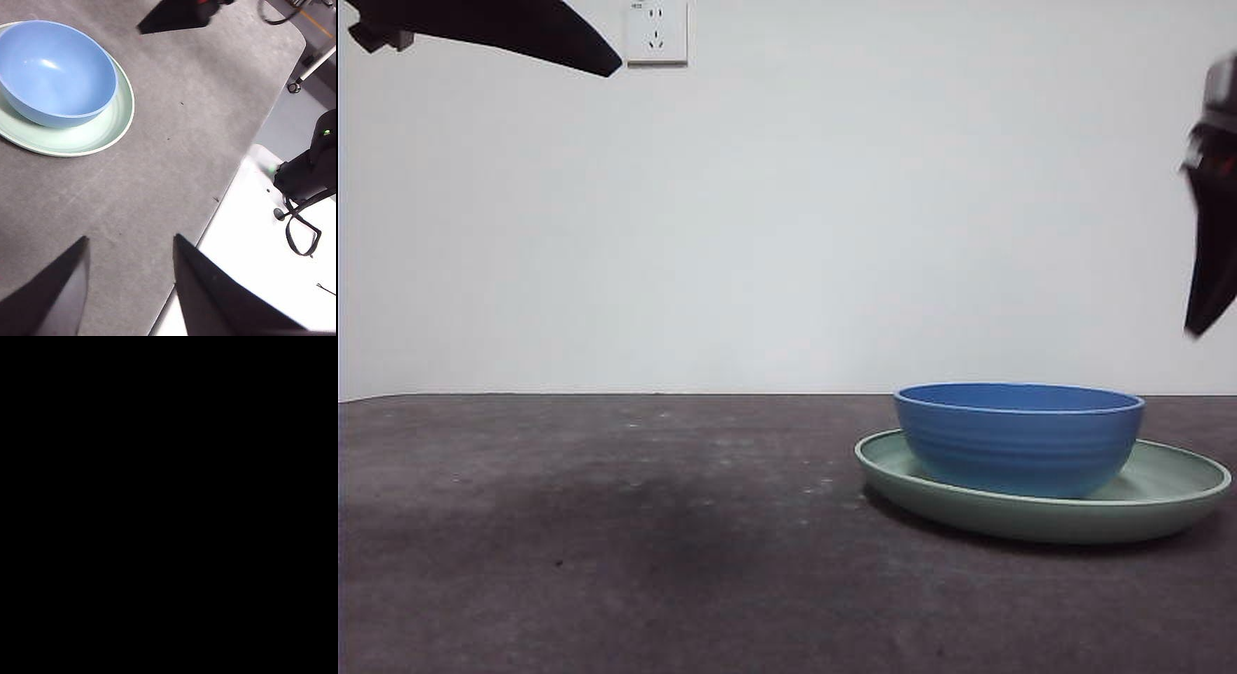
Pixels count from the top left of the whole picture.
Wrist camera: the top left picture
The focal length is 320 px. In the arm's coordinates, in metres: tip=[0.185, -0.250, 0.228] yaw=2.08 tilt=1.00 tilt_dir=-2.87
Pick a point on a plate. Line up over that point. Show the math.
Plate: at (107, 129)
Where the gripper would land: (55, 325)
Offset right in the picture ~ 0.033 m
Offset up in the picture ~ 0.227 m
Picture right, in the arm's axes = (cos(yaw), sin(yaw)) = (cos(2.08), sin(2.08)) = (-0.487, 0.873)
Picture up, in the arm's axes = (-sin(yaw), cos(yaw)) = (-0.873, -0.487)
Move = offset right * picture right + offset up * picture up = 0.033 * (-0.487, 0.873) + 0.227 * (-0.873, -0.487) = (-0.214, -0.082) m
Target = tip + move = (0.185, -0.250) + (-0.214, -0.082) = (-0.029, -0.332) m
Distance to move = sqrt((-0.214)**2 + (-0.082)**2) = 0.229 m
Lined up to begin with (within 0.02 m)? 0.229 >= 0.02, so no
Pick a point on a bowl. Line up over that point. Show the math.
Bowl: at (54, 70)
Where the gripper would land: (55, 325)
Offset right in the picture ~ -0.045 m
Offset up in the picture ~ 0.291 m
Picture right, in the arm's axes = (cos(yaw), sin(yaw)) = (cos(2.08), sin(2.08)) = (-0.487, 0.873)
Picture up, in the arm's axes = (-sin(yaw), cos(yaw)) = (-0.873, -0.487)
Move = offset right * picture right + offset up * picture up = -0.045 * (-0.487, 0.873) + 0.291 * (-0.873, -0.487) = (-0.232, -0.181) m
Target = tip + move = (0.185, -0.250) + (-0.232, -0.181) = (-0.047, -0.431) m
Distance to move = sqrt((-0.232)**2 + (-0.181)**2) = 0.294 m
Lined up to begin with (within 0.02 m)? 0.294 >= 0.02, so no
